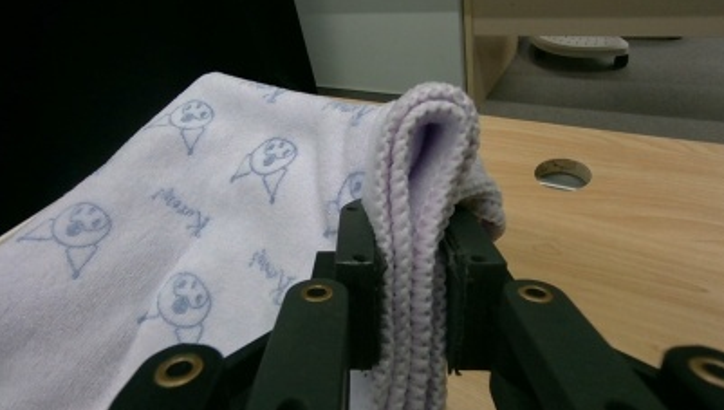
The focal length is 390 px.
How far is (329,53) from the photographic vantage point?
1612 mm

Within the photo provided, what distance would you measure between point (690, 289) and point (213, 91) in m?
0.318

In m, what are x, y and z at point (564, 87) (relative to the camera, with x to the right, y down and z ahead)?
(0.799, -0.464, 1.532)

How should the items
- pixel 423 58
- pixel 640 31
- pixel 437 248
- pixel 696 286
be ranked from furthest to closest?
pixel 423 58
pixel 640 31
pixel 696 286
pixel 437 248

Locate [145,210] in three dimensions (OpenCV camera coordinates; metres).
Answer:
(-0.076, 0.002, 0.138)

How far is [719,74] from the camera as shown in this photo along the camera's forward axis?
1380 millimetres

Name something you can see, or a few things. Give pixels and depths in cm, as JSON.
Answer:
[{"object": "towel", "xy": [168, 226], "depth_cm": 13.5}]

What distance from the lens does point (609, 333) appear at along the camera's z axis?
249 mm

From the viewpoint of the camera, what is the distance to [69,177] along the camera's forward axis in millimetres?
1040

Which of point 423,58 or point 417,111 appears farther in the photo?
point 423,58

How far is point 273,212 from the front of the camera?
0.411ft

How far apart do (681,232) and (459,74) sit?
4.153 ft

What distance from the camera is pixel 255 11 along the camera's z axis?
1401mm

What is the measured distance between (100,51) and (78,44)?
0.050 metres

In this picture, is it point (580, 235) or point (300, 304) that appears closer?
point (300, 304)

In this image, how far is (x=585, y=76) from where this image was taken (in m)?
1.558

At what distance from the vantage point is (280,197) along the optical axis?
0.418 ft

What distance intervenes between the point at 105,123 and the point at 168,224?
3.860ft
